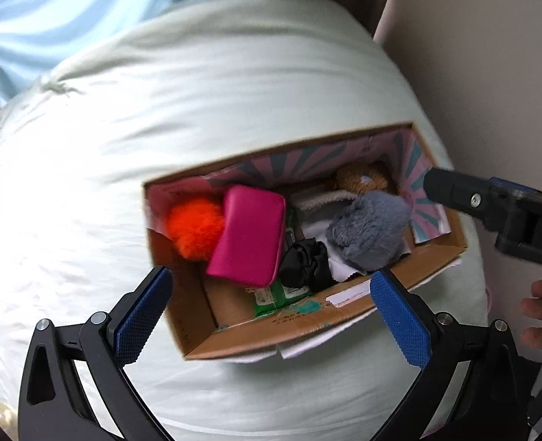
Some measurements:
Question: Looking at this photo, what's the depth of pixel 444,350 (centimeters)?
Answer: 5.2 centimeters

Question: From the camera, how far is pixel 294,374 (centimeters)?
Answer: 25.8 centimeters

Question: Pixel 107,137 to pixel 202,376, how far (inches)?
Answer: 16.1 inches

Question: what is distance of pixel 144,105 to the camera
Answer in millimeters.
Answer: 334 millimeters

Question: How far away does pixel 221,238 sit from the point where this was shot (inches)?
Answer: 8.5 inches

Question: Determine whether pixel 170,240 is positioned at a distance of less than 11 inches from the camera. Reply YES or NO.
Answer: YES

